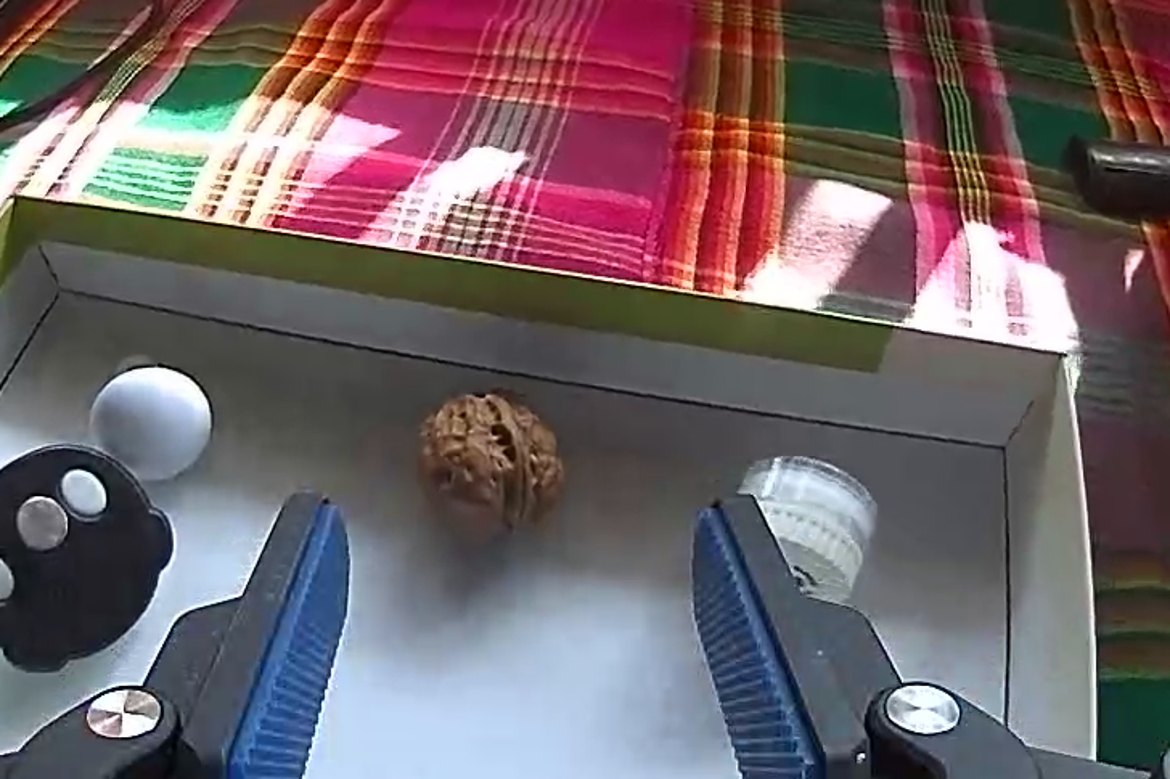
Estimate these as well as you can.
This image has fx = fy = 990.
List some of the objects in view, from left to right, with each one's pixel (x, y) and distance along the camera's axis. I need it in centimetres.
- white plastic bottle cap: [42, 522]; 17.0 cm
- white ball: [155, 421]; 19.1 cm
- white plastic bottle cap: [822, 519]; 16.5 cm

